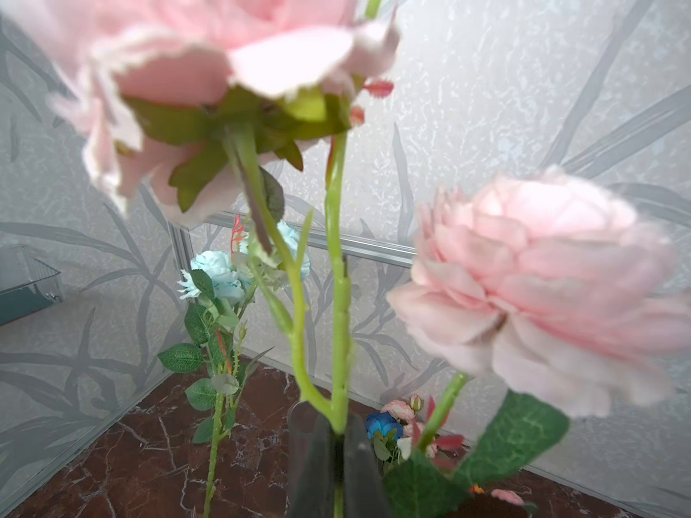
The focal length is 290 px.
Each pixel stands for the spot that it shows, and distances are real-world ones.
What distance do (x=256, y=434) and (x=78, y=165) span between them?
0.641m

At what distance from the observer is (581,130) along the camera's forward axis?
40.9 centimetres

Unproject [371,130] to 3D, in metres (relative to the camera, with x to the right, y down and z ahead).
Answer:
(0.044, -0.211, 0.514)

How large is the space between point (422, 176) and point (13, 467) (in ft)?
3.123

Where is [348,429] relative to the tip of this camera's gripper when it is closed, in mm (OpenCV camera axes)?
(5, -6, -11)

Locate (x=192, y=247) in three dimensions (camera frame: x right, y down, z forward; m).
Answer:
(-0.434, -0.029, 0.810)

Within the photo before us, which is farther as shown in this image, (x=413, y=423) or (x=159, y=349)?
(x=159, y=349)

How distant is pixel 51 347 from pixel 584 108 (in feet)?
3.305

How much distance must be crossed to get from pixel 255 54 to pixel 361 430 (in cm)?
8.8

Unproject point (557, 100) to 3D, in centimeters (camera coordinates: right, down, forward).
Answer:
(28.5, -20.0, 40.7)

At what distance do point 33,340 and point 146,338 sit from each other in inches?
9.27

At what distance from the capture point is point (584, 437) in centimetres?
56.3

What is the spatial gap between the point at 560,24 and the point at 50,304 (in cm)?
84.9

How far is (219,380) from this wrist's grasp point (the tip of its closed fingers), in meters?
0.242

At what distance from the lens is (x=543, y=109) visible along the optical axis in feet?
1.364

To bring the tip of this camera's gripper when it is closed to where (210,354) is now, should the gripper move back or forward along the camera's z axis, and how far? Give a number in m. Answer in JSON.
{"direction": "forward", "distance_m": 0.212}

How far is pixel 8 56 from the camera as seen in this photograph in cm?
45.6

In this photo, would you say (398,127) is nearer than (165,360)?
No

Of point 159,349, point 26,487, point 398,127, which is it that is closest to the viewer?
point 398,127

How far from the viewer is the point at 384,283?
618 mm

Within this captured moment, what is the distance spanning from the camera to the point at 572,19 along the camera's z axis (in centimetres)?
37.2

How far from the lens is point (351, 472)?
6.8 centimetres

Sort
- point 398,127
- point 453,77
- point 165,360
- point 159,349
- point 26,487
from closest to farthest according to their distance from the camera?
point 165,360
point 453,77
point 398,127
point 26,487
point 159,349

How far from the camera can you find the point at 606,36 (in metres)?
0.367

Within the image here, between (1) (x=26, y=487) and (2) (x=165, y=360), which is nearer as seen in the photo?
(2) (x=165, y=360)

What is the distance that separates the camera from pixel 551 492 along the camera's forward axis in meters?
0.567

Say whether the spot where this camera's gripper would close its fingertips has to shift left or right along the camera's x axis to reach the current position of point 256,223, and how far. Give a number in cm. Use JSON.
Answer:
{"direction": "left", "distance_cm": 1.7}
